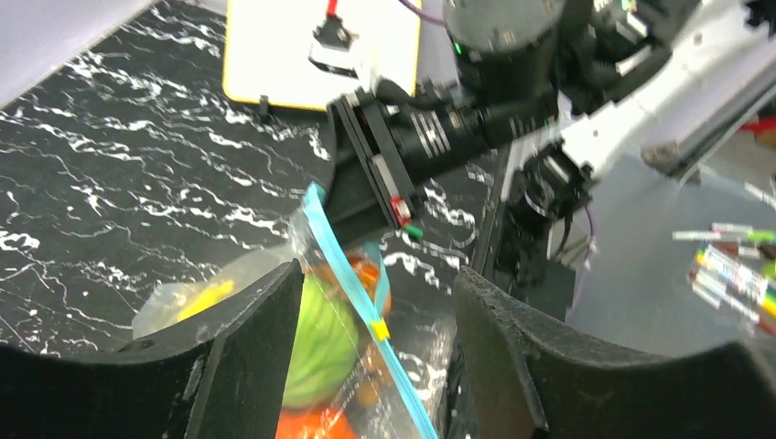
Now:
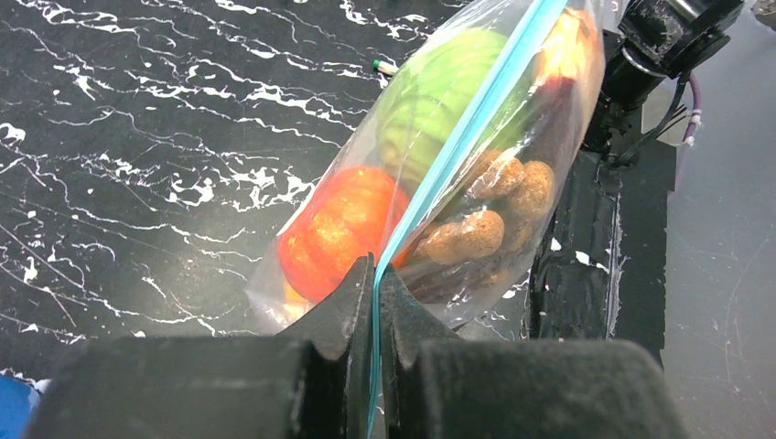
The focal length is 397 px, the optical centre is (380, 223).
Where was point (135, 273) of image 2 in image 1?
hidden
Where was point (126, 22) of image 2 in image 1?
[135, 151]
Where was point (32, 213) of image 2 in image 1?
[34, 311]
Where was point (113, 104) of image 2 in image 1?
[115, 220]
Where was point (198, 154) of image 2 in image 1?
[179, 264]
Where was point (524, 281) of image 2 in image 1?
[439, 383]
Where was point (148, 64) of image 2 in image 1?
[148, 187]
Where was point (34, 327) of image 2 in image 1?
hidden
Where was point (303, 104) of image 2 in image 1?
[270, 225]
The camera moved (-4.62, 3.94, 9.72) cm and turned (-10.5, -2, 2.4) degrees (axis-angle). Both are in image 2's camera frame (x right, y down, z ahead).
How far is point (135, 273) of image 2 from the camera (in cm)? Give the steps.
In image 1: hidden, so can't triangulate
Depth ~ 33.3 cm
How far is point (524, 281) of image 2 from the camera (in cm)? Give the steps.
In image 1: (439, 383)
Lens distortion: small
Corrected for the turn = (439, 383) rotated by (10.5, 2, -2.4) degrees = (455, 301)
Disparity in x = 455 - 524 = -69 px
Pixels from centre = 455 - 380 = 75 px
Depth = (focal length * move right - pixels from centre * move ahead) / disparity = (397 * (-4.62) - 75 * 9.72) / (-69) = (-1834.14 - 729) / (-69) = -2563.14 / (-69) = 37.1 cm
